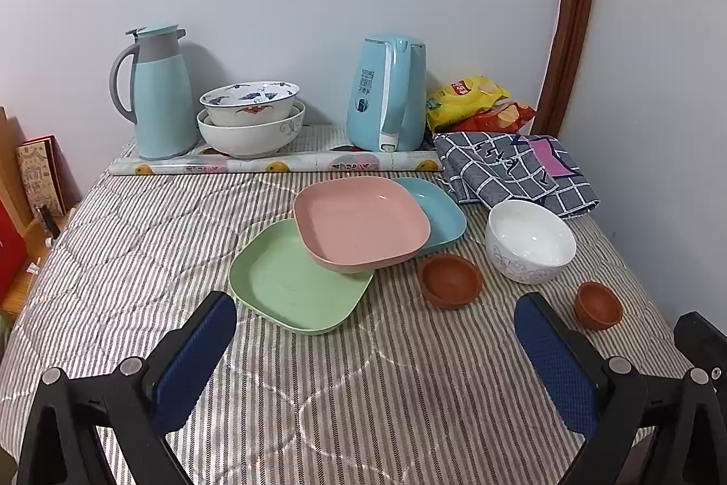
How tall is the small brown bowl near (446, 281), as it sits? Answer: The small brown bowl near (446, 281) stands 28 millimeters high.
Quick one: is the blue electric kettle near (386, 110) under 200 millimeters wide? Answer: Yes
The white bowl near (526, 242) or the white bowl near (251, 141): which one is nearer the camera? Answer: In the comparison between the white bowl near (526, 242) and the white bowl near (251, 141), the closer to the camera is the white bowl near (526, 242).
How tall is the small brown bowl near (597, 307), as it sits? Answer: As it sits, the small brown bowl near (597, 307) is 31 millimeters tall.
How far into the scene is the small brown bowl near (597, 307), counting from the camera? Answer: In this image, the depth of the small brown bowl near (597, 307) is roughly 336 millimeters.
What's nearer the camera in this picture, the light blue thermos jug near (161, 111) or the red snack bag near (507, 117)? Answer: Between the light blue thermos jug near (161, 111) and the red snack bag near (507, 117), the one that comes first in depth is the light blue thermos jug.
